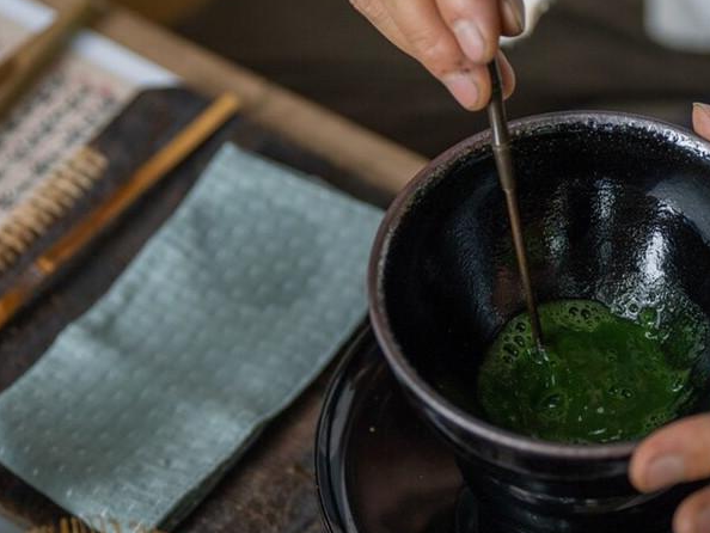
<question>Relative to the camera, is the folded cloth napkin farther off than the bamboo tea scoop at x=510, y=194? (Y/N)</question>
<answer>Y</answer>
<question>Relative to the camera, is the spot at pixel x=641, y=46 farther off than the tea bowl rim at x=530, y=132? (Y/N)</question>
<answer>Y</answer>
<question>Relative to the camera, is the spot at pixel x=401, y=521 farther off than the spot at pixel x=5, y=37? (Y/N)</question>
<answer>N</answer>
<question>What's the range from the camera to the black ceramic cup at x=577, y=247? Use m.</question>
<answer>0.660</answer>
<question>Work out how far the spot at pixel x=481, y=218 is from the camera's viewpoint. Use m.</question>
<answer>0.641</answer>
